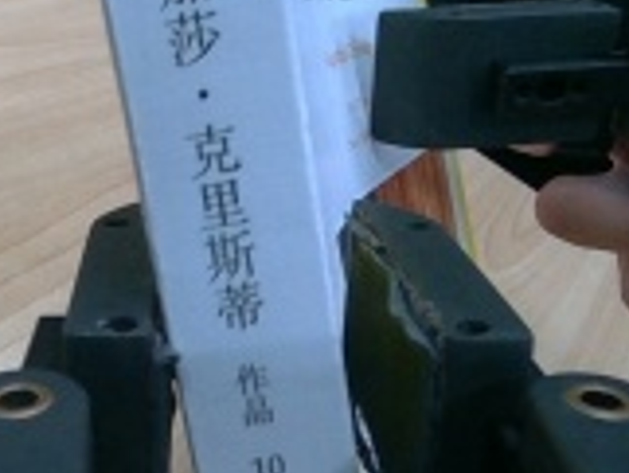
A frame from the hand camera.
which is deeper the book @ (x=251, y=345) or the surface at (x=91, y=134)
A. the book @ (x=251, y=345)
B. the surface at (x=91, y=134)
Answer:
B
Which is closer: the surface at (x=279, y=353), the surface at (x=576, y=349)?
A. the surface at (x=279, y=353)
B. the surface at (x=576, y=349)
Answer:
A
What's the 3D distance the surface at (x=466, y=330) to the book @ (x=251, y=345)?
A. 2.1cm
B. 1.1cm
Answer:
A
Straight-line distance, the surface at (x=283, y=142) to the surface at (x=525, y=443)?
A. 1.8cm
B. 1.0cm
C. 3.5cm
Answer:
C
What's the distance to the surface at (x=212, y=9) from the camera position?
A. 5.2cm
B. 3.3cm
C. 8.1cm
D. 12.6cm
Answer:
C
Quick one: depth of the surface at (x=525, y=443)?
A. 11.3cm
B. 7.4cm
Answer:
B
Estimate how far the surface at (x=212, y=9) lies from the surface at (x=576, y=349) in the physical scene.
A. 33.0cm
B. 46.8cm
Answer:
A
